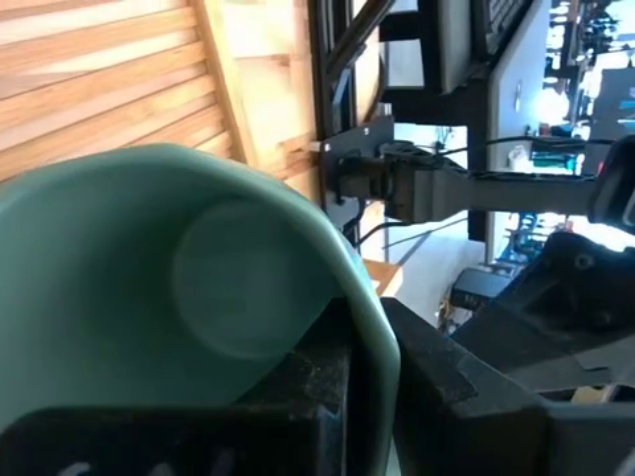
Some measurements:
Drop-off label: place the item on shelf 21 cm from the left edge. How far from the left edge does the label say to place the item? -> The label says to place it 21 cm from the left edge.
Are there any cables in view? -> Yes, there are black cables.
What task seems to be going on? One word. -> Grasping
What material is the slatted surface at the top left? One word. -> Wood
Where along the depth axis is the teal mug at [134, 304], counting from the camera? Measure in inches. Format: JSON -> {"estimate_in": 5}
